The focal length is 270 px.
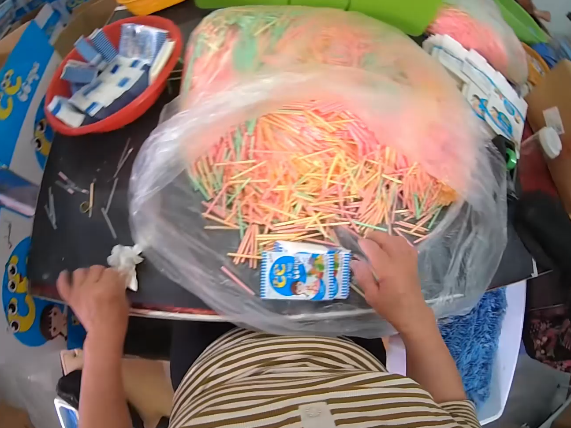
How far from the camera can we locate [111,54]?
371 mm

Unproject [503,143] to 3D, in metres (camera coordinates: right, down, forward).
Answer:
(0.470, -0.144, 0.433)

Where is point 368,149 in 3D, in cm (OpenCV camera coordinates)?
(13.9, -10.6, 43.2)

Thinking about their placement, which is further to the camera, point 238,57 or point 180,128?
point 238,57

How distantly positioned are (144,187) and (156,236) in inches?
2.97

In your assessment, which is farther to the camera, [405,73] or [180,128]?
[405,73]

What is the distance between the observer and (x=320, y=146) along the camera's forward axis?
0.423 metres

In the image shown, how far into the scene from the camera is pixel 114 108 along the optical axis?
361 millimetres

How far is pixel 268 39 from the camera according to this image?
14.67 inches

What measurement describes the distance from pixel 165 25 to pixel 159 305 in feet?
1.639

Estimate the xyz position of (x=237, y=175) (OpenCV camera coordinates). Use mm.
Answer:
(-71, -58, 400)

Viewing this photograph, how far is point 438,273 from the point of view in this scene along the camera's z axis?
41.6 centimetres

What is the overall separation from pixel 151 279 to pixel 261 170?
0.241 m

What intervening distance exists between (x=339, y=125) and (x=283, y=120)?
0.089 m

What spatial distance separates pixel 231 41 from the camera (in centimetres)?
37.2

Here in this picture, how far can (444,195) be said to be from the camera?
44.3cm

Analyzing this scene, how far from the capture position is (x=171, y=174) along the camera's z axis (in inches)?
11.88

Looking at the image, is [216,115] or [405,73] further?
[405,73]

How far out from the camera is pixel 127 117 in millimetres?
368

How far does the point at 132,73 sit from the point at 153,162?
242 millimetres

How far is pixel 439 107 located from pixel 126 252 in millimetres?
554
